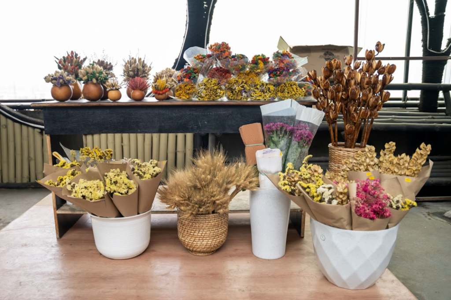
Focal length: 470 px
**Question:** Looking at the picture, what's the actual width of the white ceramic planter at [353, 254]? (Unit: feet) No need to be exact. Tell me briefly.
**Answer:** The white ceramic planter at [353, 254] has a width of 1 ft.

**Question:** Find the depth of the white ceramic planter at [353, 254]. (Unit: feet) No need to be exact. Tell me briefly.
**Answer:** In this image, the depth of the white ceramic planter at [353, 254] is roughly 7 ft.

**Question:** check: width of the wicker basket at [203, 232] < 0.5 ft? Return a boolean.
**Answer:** False

